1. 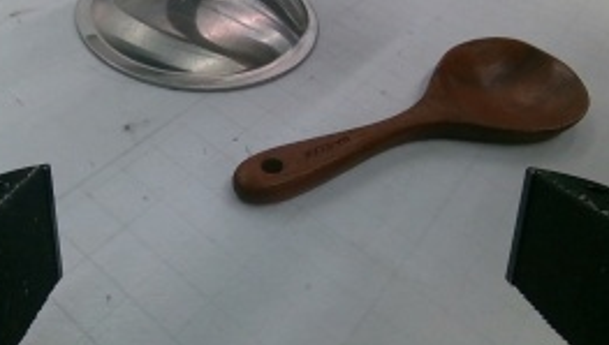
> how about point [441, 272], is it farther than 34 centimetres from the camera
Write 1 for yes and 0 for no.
0
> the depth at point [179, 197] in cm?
21.4
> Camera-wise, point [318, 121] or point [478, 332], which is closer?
point [478, 332]
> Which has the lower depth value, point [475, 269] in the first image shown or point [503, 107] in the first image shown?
point [475, 269] in the first image shown
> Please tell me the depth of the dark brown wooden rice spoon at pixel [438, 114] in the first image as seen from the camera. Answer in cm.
26.1
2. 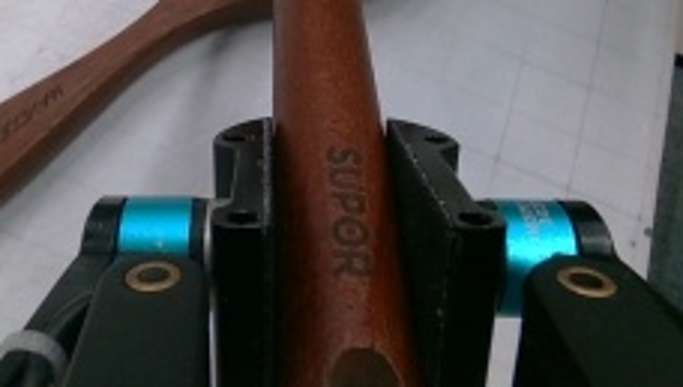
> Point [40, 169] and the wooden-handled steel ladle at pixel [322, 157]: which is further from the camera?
point [40, 169]
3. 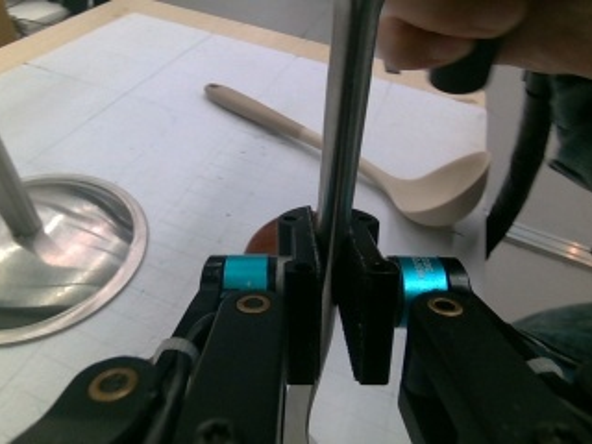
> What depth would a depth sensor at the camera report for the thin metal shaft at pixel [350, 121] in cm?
8.1
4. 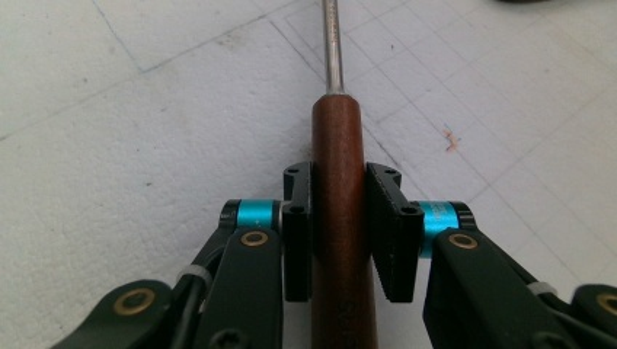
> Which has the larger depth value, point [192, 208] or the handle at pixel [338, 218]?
point [192, 208]
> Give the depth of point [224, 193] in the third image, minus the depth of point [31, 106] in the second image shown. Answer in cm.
16.3
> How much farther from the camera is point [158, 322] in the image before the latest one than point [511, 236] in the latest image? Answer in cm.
12.2
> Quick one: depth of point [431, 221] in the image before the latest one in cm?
31.4
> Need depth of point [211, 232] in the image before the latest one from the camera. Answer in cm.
29.9
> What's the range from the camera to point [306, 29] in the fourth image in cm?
15.3
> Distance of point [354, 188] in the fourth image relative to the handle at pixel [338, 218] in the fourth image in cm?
1.1
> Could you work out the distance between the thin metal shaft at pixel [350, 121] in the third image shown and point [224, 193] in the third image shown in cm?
25.9
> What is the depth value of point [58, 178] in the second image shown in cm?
17.6
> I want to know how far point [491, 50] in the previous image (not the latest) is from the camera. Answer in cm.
15.1
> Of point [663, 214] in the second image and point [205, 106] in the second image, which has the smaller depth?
point [205, 106] in the second image
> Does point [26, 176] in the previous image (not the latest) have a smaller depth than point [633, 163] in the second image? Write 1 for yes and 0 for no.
0
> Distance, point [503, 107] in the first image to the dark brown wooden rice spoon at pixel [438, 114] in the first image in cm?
4.5
